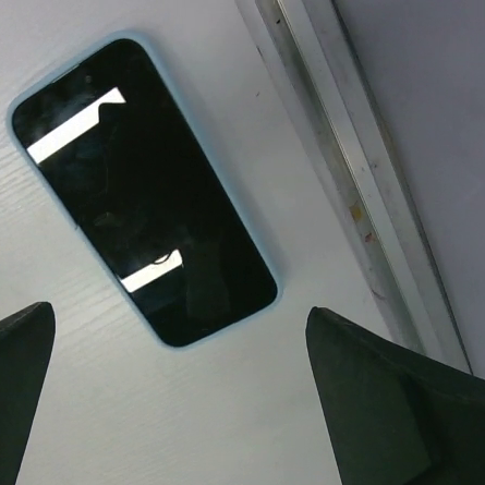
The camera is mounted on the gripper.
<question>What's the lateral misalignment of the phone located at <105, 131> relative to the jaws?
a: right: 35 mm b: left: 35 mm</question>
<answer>b</answer>
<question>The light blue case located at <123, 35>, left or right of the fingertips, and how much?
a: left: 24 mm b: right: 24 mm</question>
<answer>a</answer>
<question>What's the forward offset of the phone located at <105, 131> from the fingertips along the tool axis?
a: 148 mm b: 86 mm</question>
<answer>b</answer>
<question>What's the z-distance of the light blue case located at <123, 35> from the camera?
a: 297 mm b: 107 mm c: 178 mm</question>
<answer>c</answer>
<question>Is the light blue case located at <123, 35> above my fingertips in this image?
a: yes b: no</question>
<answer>a</answer>
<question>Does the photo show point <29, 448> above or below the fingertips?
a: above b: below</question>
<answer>b</answer>
